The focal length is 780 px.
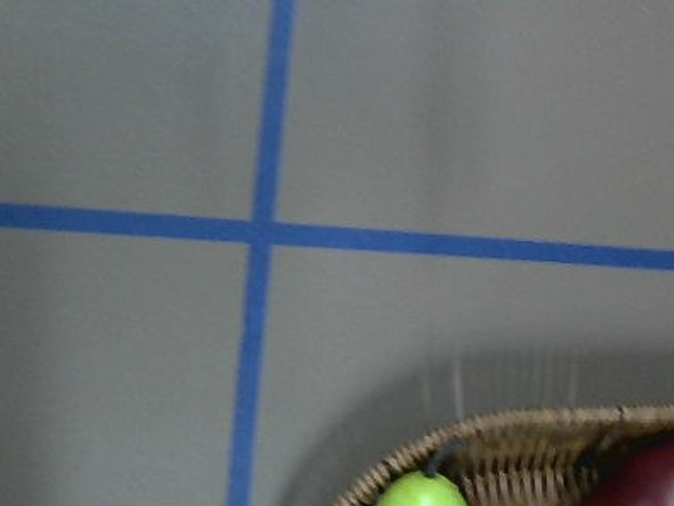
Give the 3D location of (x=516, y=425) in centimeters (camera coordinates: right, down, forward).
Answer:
(7.5, 7.2, 32.1)

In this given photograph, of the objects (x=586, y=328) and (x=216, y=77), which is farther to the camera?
(x=586, y=328)

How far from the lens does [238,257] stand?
345mm

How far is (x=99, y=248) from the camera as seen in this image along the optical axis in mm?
335

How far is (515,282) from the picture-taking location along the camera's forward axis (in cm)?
36.6

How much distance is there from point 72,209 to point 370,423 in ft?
0.520

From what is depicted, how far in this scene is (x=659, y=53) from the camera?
381 millimetres

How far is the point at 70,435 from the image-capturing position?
33.1 cm

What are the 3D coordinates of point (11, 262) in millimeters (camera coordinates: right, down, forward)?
(-133, 4, 329)

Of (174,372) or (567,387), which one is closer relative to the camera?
(174,372)

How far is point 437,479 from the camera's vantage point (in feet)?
1.009

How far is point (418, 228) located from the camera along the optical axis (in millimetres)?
359

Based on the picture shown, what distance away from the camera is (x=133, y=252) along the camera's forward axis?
1.106 feet

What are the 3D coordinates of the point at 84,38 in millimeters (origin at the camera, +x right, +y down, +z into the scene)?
(-104, -89, 336)

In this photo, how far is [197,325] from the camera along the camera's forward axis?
0.341 meters

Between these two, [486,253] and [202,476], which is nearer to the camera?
[202,476]

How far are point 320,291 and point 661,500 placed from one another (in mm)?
170

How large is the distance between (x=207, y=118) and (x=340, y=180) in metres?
0.063

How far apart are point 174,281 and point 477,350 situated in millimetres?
141

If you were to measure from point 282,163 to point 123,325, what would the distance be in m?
0.097

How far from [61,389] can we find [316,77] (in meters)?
0.173
